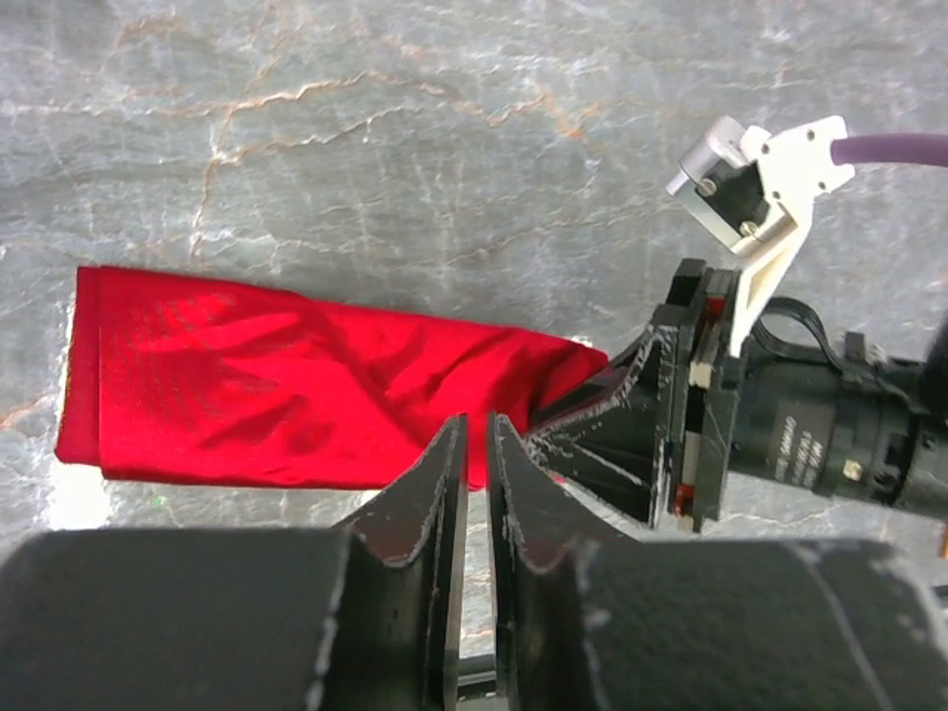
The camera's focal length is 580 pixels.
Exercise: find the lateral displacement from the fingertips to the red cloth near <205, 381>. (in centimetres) Left 11.6 centimetres.
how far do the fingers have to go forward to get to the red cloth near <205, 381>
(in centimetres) 6.9 centimetres.
